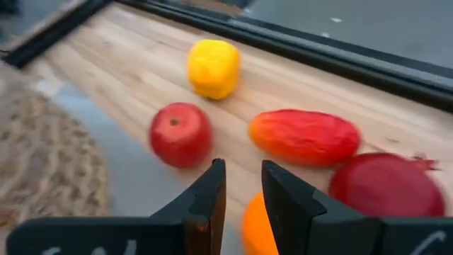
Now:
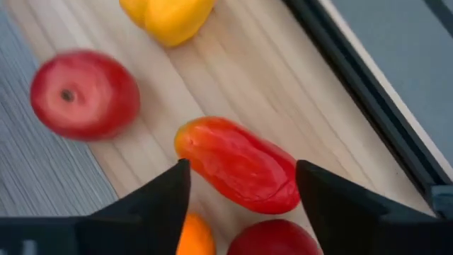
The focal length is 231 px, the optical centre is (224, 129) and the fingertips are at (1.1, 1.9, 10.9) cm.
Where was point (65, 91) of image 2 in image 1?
[173, 120]
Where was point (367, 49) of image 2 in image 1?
[353, 53]
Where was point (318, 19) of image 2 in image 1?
[311, 51]
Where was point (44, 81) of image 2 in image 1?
[158, 120]
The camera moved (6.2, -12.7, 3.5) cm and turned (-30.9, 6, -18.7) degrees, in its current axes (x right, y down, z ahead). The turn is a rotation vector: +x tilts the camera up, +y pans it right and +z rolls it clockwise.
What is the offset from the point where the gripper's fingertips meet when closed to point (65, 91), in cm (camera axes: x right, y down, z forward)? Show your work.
Match in image 1: (173, 120)
Lens distortion: small
Without the rotation = (173, 120) rotated by (30.9, -6, 18.7) degrees = (164, -49)
Shift in y = -49 - 91 = -140 px
Pixels from centre = -49 - 129 = -178 px
Depth = (focal length * move down - pixels from centre * move ahead) / shift = (231 * (-12.7) - (-178) * 3.5) / (-140) = (-2933.7 - (-623)) / (-140) = -2310.7 / (-140) = 16.5 cm
Right of the camera ~ -11.6 cm
Down from the camera ~ -2.7 cm
From the fingertips = (right, down, depth) - fingertips = (-11.6, -2.7, 16.5) - (1.1, 1.9, 10.9) = (-12.7, -4.6, 5.6) cm
Would closing now pinch that exact spot? no
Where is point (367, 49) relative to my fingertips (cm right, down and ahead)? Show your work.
Match in image 1: (353, 53)
Lens distortion: small
Without the rotation = (353, 53) rotated by (30.9, -6, 18.7) degrees = (405, -54)
Shift in y = -54 - 49 = -103 px
Pixels from centre = -54 - 129 = -183 px
Depth = (focal length * move down - pixels from centre * move ahead) / shift = (231 * (-12.7) - (-183) * 3.5) / (-103) = (-2933.7 - (-640.5)) / (-103) = -2293.2 / (-103) = 22.3 cm
Right of the camera ~ 14.0 cm
Down from the camera ~ -7.7 cm
From the fingertips = (right, down, depth) - fingertips = (14.0, -7.7, 22.3) - (1.1, 1.9, 10.9) = (12.9, -9.6, 11.4) cm
Would closing now pinch that exact spot? no
